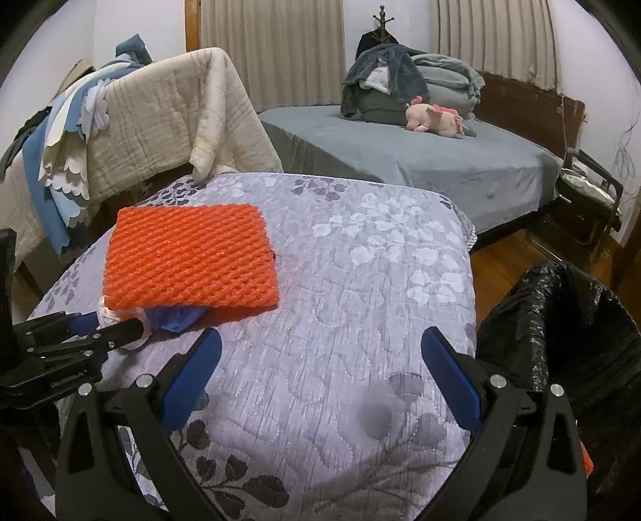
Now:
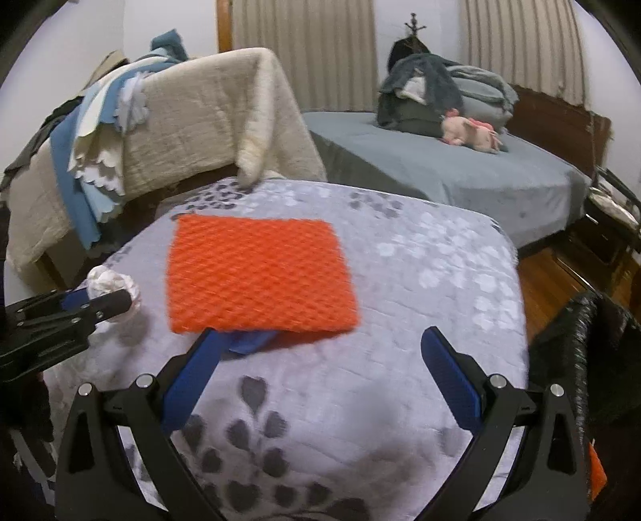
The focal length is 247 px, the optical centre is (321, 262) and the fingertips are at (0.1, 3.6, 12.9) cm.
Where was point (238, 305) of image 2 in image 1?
[160, 283]
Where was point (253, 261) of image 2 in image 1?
[177, 244]
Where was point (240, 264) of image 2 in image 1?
[166, 247]
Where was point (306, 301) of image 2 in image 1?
[223, 278]
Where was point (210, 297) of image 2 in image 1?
[137, 277]
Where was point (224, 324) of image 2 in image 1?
[147, 300]
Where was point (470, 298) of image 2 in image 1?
[406, 272]
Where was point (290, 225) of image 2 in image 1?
[215, 210]
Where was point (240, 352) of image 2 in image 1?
[172, 330]
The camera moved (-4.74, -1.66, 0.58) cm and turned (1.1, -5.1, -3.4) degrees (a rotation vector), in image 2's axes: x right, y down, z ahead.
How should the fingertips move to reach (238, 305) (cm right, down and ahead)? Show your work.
In image 1: (160, 283)
Lens distortion: too large to triangulate
Estimated depth: about 15.0 cm
Right of the camera: about -5.3 cm
Down from the camera: about 2.8 cm
From the fingertips = (right, down, depth) - fingertips = (-5.3, 2.8, 15.0) - (0.1, 3.6, 12.9) = (-5.4, -0.8, 2.1) cm
Is that point where the fingertips would close? no
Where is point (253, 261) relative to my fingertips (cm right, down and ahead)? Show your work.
In image 1: (177, 244)
Lens distortion: too large to triangulate
Estimated depth: about 17.3 cm
Right of the camera = (x - centre x) * depth / focal length = (253 - 321) * 17.3 / 247 = -4.8 cm
Down from the camera = (y - centre y) * depth / focal length = (261 - 262) * 17.3 / 247 = -0.1 cm
From the fingertips = (right, down, depth) - fingertips = (-4.8, -0.1, 17.3) - (0.1, 3.6, 12.9) = (-4.9, -3.7, 4.4) cm
Is that point where the fingertips would close? no
